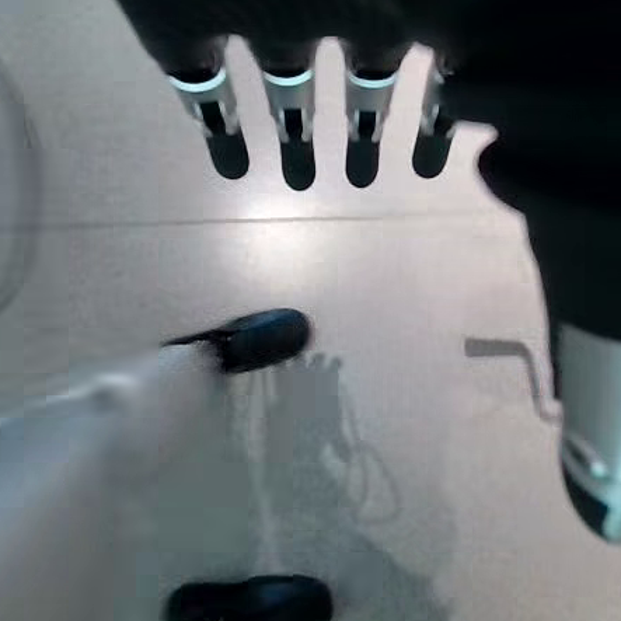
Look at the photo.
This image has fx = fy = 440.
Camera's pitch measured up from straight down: 5 deg
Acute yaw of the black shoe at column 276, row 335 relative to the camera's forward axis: 77 deg
